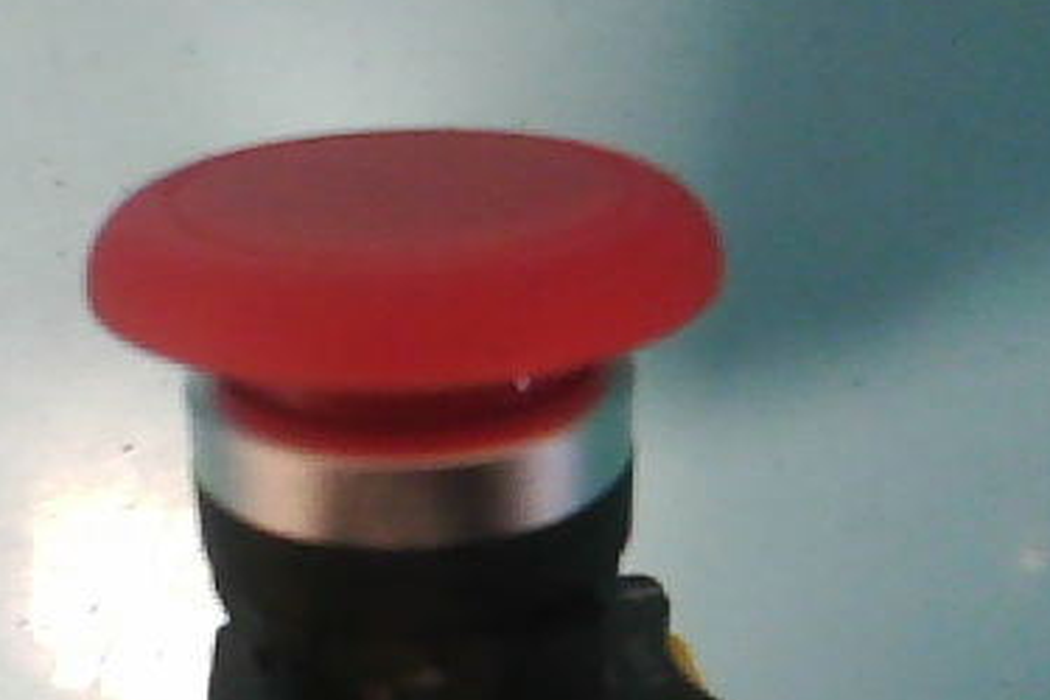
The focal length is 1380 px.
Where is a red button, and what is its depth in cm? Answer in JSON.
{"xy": [371, 259], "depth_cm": 7.4}
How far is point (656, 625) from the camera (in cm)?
9.9
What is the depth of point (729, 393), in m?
0.179
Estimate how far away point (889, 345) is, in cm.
17.6
